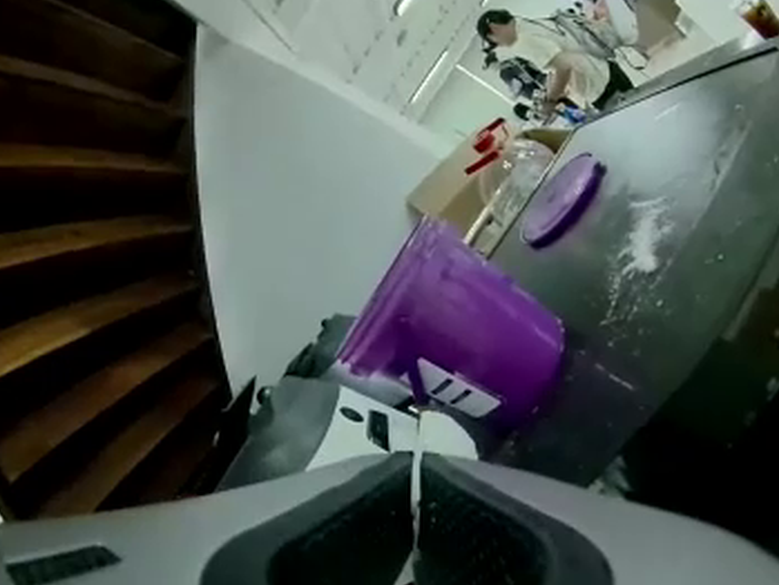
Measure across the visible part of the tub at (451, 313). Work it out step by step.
Physical span ≈ 13.3 cm
Opposite edges: (419, 406), (505, 275)
Span in the image = sqrt((505 - 419)^2 + (406 - 275)^2) = 157 px
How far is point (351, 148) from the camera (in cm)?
148.1
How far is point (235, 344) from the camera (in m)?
1.65
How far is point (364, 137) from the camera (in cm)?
147.8
